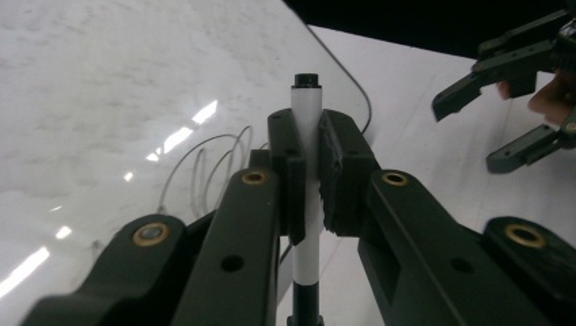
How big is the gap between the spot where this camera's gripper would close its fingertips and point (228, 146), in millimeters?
120

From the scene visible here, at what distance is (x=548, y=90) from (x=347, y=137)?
0.257 metres

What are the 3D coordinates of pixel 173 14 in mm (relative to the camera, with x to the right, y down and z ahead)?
(-87, -113, 221)

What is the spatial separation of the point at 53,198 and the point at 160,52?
0.117 m

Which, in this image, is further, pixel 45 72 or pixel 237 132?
pixel 237 132

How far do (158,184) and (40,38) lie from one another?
0.358ft

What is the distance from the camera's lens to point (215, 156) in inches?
8.26

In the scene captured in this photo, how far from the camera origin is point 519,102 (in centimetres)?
34.8

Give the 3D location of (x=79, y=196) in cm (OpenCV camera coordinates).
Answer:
(-11.6, 1.8, 16.3)

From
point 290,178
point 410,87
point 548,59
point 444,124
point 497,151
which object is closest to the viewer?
point 290,178

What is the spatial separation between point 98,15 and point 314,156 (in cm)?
18.4

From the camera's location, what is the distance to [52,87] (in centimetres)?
17.0

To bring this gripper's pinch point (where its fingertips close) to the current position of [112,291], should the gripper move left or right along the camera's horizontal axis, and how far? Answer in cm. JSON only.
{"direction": "left", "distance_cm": 3.4}

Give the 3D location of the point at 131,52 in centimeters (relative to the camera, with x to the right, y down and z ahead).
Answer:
(-10.6, -7.5, 19.8)

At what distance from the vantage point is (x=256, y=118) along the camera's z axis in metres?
0.235

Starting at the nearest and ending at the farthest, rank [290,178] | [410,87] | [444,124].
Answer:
[290,178] < [444,124] < [410,87]

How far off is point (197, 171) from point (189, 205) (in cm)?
2.4

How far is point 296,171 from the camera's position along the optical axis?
0.087 m

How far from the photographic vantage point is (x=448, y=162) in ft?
0.978

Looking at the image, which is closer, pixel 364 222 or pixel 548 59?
pixel 364 222

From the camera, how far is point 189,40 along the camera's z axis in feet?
0.730

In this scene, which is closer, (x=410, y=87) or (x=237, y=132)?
(x=237, y=132)

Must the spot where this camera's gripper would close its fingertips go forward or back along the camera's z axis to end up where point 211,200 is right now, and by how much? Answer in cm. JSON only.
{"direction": "forward", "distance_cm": 9.3}

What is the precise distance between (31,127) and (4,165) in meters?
0.024

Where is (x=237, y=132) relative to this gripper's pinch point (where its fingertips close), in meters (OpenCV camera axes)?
(-0.043, -0.019, 0.116)

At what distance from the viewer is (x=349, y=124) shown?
0.344ft

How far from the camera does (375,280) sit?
0.264 feet
